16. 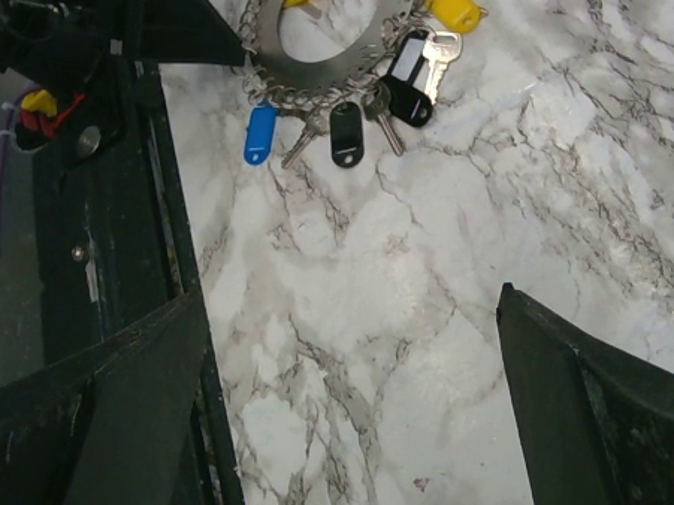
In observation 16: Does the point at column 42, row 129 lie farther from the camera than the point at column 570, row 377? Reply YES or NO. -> YES
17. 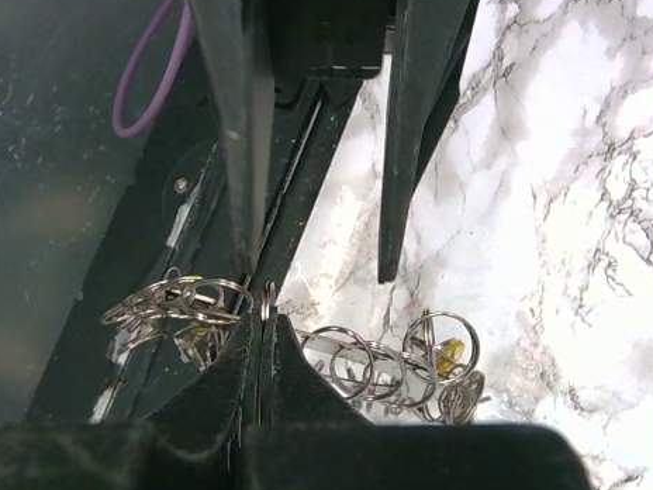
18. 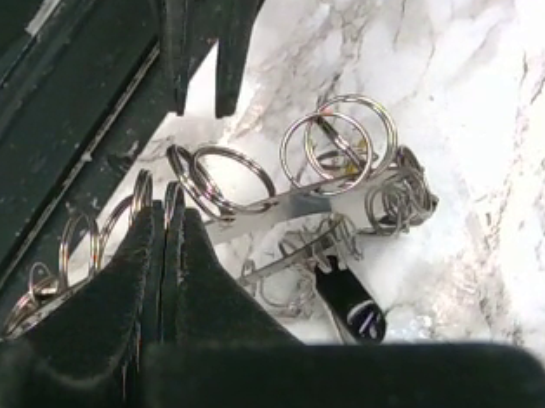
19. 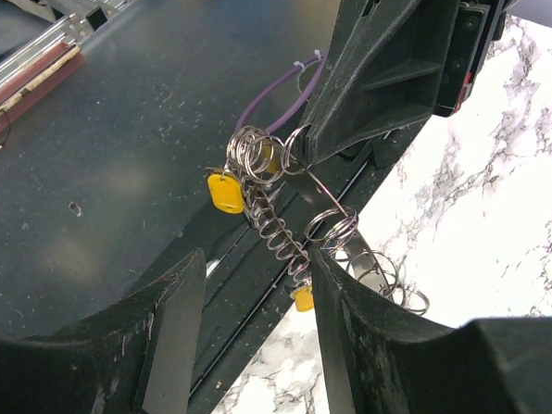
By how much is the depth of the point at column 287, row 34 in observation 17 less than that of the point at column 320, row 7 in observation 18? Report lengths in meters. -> 0.19 m
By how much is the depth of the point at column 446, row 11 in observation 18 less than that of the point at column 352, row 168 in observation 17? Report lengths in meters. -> 0.06 m
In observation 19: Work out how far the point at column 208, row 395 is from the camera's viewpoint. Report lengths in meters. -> 0.35 m
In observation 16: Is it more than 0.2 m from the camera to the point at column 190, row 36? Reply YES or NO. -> YES
